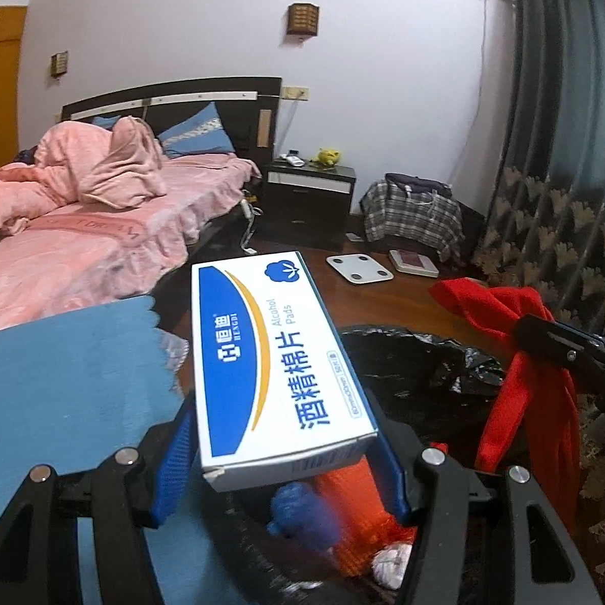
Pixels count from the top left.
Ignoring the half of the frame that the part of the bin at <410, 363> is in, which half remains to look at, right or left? left
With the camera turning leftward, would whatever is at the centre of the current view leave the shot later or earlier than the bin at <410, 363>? later
